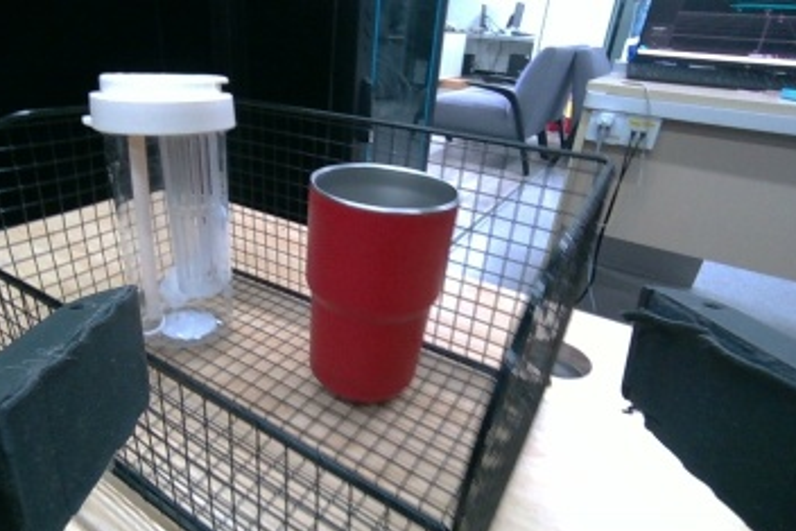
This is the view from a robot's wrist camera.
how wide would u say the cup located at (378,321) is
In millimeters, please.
74 millimeters
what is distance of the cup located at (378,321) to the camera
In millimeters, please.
272 millimeters
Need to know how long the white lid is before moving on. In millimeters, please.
78 millimeters
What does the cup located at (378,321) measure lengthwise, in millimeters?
150 millimeters
